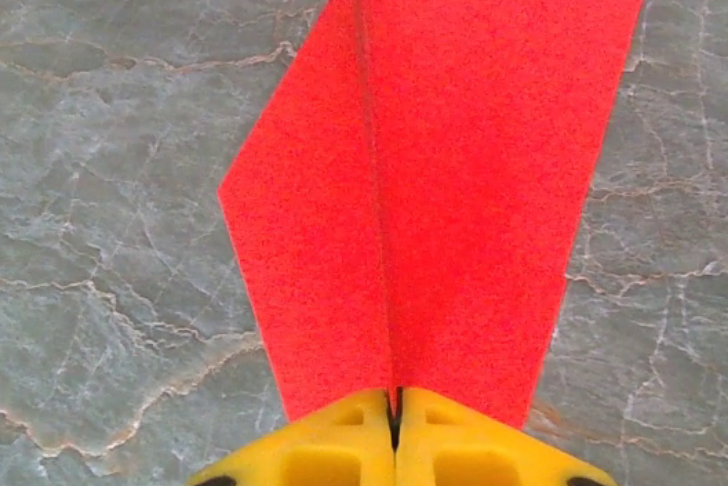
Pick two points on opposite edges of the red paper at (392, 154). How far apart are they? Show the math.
Actual size ≈ 9.3 cm
Opposite edges: (262, 120), (581, 205)
Size in the image = √((581 - 262)² + (205 - 120)²) = 330 px
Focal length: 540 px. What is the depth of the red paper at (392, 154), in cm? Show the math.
Depth = focal length · actual size / size in the image = 540 · 9.3 / 330 = 15.2 cm
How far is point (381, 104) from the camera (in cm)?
15.0
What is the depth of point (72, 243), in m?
0.155
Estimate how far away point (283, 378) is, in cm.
12.6
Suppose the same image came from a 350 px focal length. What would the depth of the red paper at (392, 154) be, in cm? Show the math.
Depth = focal length · actual size / size in the image = 350 · 9.3 / 330 = 9.9 cm
